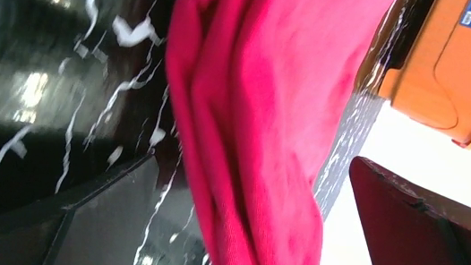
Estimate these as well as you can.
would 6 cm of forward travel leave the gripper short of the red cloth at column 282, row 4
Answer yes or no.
no

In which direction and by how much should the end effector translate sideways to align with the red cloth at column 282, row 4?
Maybe 1.2 cm right.

